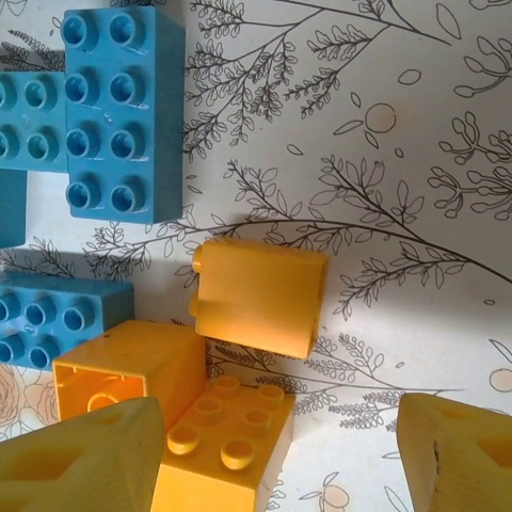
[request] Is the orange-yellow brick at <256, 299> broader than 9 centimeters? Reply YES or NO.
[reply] NO
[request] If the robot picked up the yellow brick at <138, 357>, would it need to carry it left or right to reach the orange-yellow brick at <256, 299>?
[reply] right
